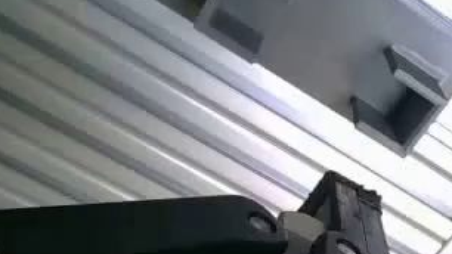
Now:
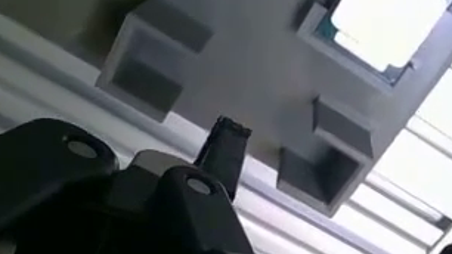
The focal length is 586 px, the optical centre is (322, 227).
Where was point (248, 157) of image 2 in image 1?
[323, 106]
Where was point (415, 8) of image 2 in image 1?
out of view
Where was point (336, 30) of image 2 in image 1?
out of view
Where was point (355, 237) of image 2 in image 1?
[415, 186]
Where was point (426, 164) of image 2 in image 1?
out of view
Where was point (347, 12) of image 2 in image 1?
out of view
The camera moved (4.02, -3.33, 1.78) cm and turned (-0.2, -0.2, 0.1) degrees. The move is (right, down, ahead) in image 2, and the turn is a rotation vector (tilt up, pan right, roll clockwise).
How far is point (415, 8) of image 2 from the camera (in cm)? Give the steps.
Same point in image 1: out of view, so can't triangulate
Depth by eye ≈ 26.3 cm
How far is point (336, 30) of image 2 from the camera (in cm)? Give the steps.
Same point in image 1: out of view, so can't triangulate
Depth by eye ≈ 27.2 cm
